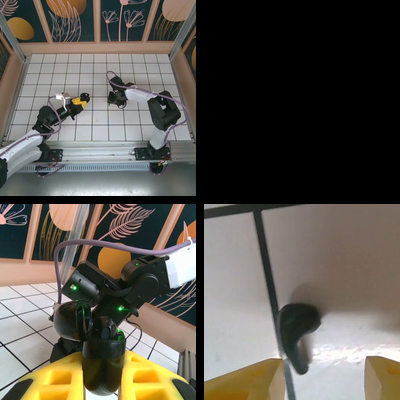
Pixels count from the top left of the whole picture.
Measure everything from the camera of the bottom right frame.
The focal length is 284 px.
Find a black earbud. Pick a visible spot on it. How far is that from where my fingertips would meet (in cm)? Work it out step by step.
Where the fingertips would meet: pixel (324, 371), depth ≈ 9.3 cm
Black earbud: pixel (298, 324), depth ≈ 10.9 cm
Ahead = object depth − fingertip depth = 10.9 − 9.3 = 1.6 cm
Right of the fingertips ≈ -1.0 cm
Down from the fingertips ≈ -1.3 cm
Distance = √(ahead² + right² + down²) = √(1.6² + (-1.0)² + (-1.3)²) = 2.3 cm
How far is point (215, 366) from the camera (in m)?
0.137
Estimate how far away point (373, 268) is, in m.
0.103
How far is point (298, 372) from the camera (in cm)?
11.9
